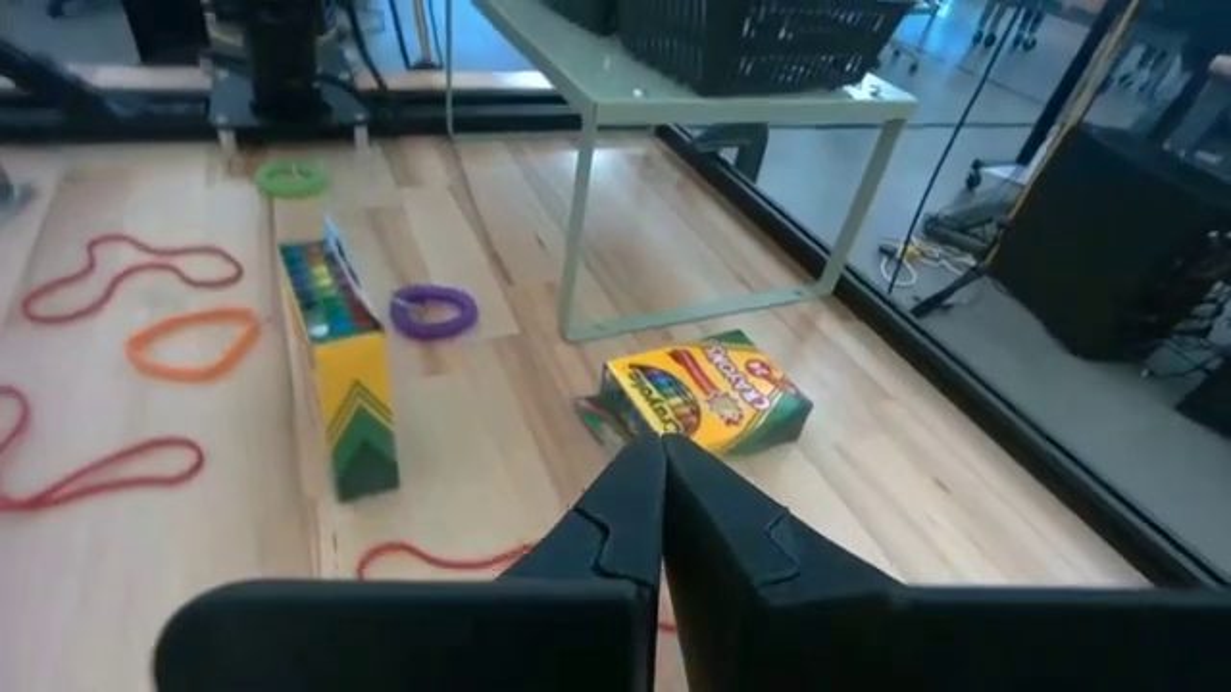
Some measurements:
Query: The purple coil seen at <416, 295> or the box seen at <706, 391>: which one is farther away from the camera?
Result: the purple coil
